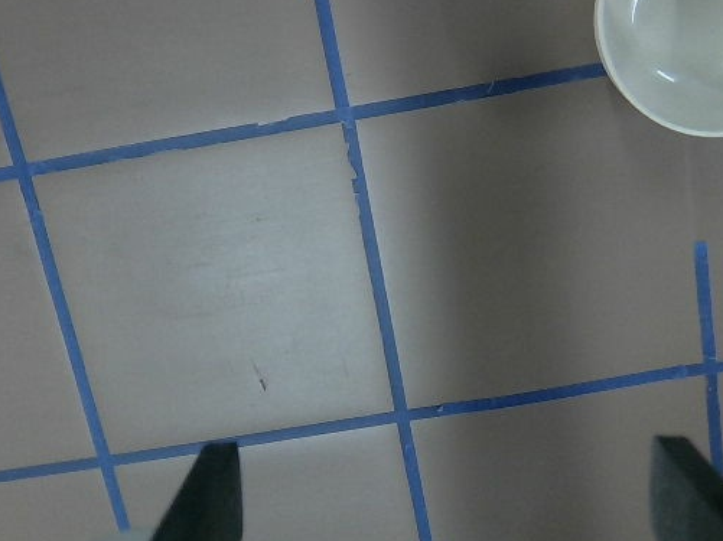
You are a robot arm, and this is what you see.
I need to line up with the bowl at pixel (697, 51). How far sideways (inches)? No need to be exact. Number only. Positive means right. 8
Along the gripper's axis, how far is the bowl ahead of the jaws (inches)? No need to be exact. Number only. 12
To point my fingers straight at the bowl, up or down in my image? up
